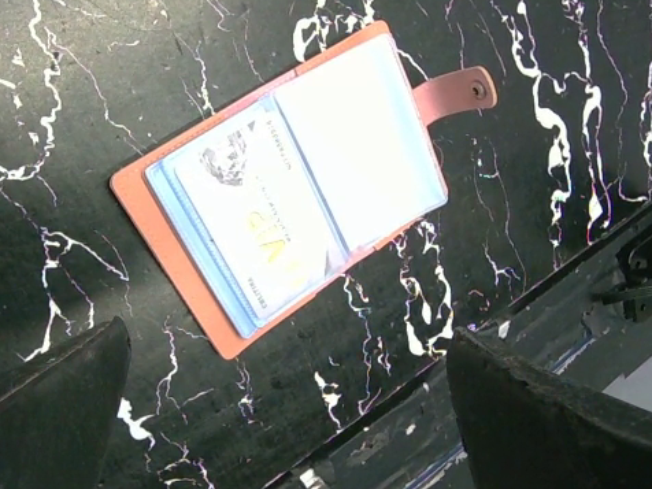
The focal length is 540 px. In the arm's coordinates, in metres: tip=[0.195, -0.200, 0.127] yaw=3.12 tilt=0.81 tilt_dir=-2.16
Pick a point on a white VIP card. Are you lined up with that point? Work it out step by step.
White VIP card: pixel (241, 176)
Where the gripper would land if it went straight down: (171, 262)
Gap right in the picture ≈ 0.032 m
Gap up in the picture ≈ 0.038 m
Picture right, in the arm's axes = (cos(yaw), sin(yaw)) = (cos(3.12), sin(3.12)) = (-1.000, 0.022)
Picture up, in the arm's axes = (-sin(yaw), cos(yaw)) = (-0.022, -1.000)
Move = gap right · picture right + gap up · picture up = 0.032 · (-1.000, 0.022) + 0.038 · (-0.022, -1.000) = (-0.033, -0.037) m
Target = tip + move = (0.195, -0.200) + (-0.033, -0.037) = (0.162, -0.237) m
Length of the move = √((-0.033)² + (-0.037)²) = 0.050 m
Lined up (within 0.02 m)? 0.050 ≥ 0.02, so no
